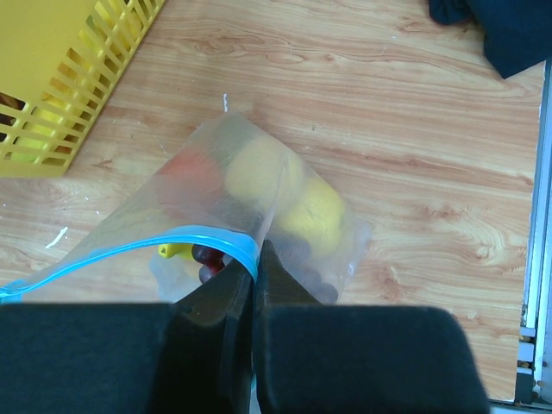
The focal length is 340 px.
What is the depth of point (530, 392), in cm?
40.6
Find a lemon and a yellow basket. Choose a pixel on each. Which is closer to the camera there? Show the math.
Lemon: at (313, 220), depth ≈ 36.1 cm
Yellow basket: at (67, 49), depth ≈ 28.4 cm
Comparison: 28.4 < 36.1
Closer to the camera: yellow basket
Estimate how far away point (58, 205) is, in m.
0.39
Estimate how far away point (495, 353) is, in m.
0.38
